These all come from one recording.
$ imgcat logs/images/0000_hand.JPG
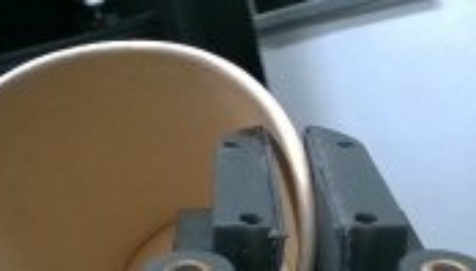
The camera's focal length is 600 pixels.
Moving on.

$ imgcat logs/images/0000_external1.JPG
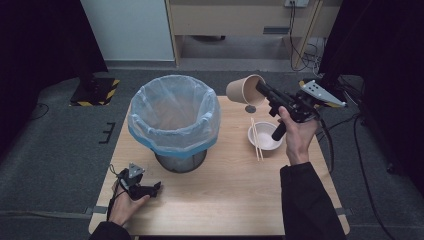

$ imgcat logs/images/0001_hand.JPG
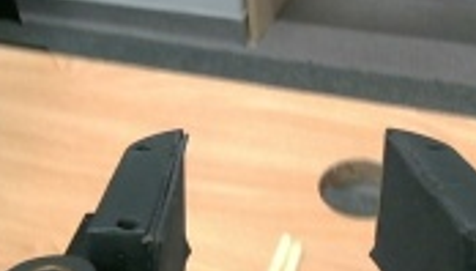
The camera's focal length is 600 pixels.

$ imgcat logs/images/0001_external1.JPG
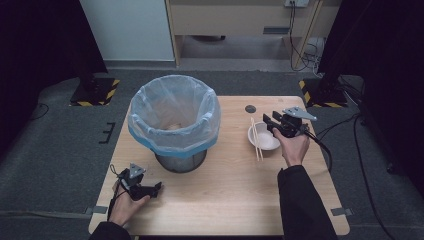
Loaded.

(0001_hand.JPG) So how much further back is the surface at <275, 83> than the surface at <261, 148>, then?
Around 3.6 feet.
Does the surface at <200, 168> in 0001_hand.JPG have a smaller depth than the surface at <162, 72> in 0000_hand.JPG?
No.
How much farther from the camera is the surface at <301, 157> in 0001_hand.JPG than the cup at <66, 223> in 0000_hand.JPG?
0.7 feet.
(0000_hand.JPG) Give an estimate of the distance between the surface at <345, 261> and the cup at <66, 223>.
Around 0.4 feet.
